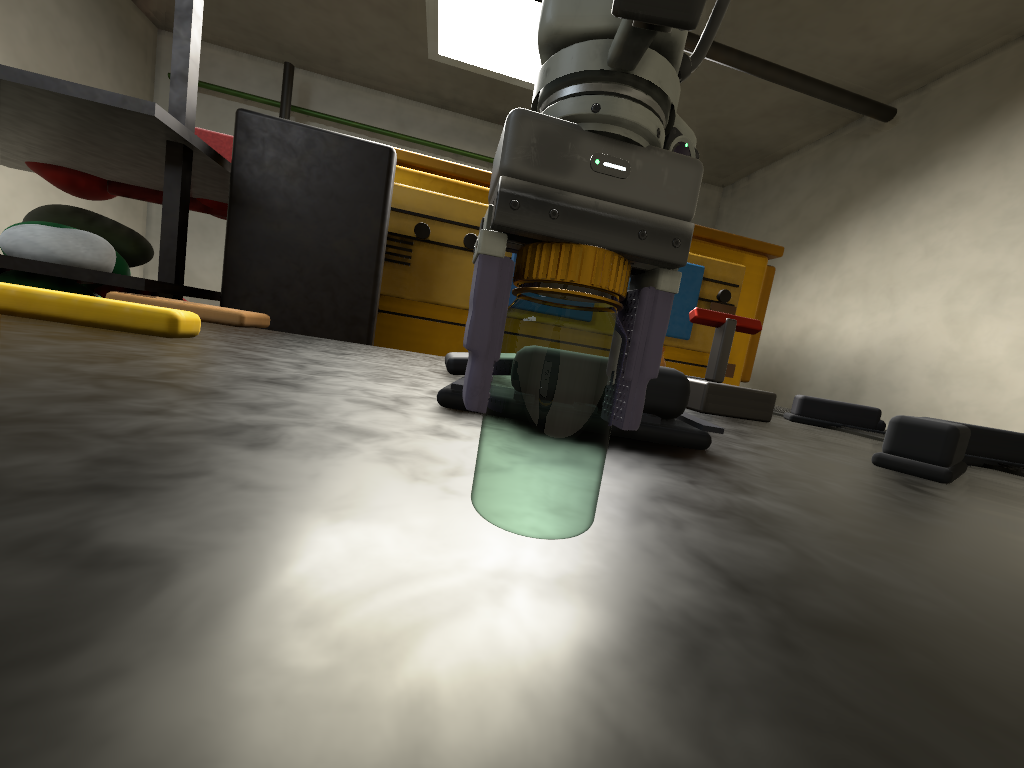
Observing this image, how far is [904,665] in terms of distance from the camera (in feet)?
0.529

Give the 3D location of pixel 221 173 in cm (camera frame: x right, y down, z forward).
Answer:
(-138.7, -100.5, 181.0)

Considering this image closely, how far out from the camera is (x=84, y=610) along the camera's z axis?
123 millimetres

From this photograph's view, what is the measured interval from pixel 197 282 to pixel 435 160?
3.389 m

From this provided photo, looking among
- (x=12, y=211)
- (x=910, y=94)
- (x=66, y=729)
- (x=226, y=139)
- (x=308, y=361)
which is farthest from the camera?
(x=910, y=94)

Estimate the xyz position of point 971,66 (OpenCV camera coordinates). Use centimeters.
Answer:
(319.1, -220.5, 263.3)

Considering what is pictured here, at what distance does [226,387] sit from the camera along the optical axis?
0.454 metres

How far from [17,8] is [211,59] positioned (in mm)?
1458

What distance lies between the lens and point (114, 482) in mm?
202

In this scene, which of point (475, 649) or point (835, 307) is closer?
point (475, 649)

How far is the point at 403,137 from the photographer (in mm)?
4070

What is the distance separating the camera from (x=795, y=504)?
1.190ft

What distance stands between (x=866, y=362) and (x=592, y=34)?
3992mm

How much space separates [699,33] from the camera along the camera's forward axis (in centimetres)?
276.9

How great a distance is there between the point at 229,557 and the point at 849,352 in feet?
13.772

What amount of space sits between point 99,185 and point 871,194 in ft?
18.196

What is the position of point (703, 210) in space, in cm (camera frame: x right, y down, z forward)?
(250.1, -226.6, 495.1)

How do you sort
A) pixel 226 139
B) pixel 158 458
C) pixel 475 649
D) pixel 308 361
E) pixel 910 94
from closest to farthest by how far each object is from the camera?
1. pixel 475 649
2. pixel 158 458
3. pixel 308 361
4. pixel 226 139
5. pixel 910 94

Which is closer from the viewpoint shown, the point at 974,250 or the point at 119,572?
the point at 119,572

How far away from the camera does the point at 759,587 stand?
0.669 ft

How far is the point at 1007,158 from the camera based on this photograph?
94.22 inches

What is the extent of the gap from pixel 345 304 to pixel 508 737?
2009mm

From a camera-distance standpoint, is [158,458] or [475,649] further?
[158,458]
